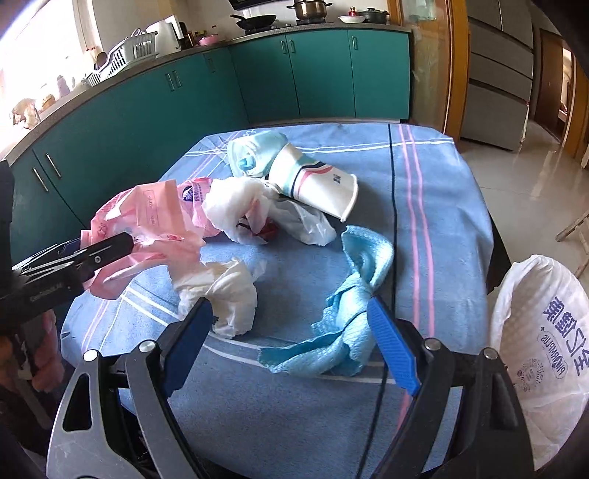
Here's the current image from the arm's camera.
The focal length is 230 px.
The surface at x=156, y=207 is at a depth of 6.5 in.
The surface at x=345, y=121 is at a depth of 61.0 in.
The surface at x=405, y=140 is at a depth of 11.7 in.
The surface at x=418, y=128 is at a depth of 12.4 in.
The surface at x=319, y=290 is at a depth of 7.6 in.
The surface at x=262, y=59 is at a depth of 49.1 in.
